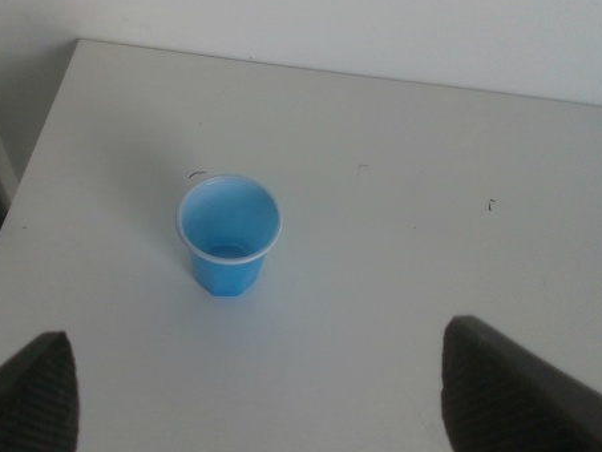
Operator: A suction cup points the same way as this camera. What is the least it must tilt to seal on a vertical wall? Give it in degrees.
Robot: Roughly 55 deg.
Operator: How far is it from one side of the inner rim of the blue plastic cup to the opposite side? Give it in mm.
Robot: Roughly 62 millimetres.
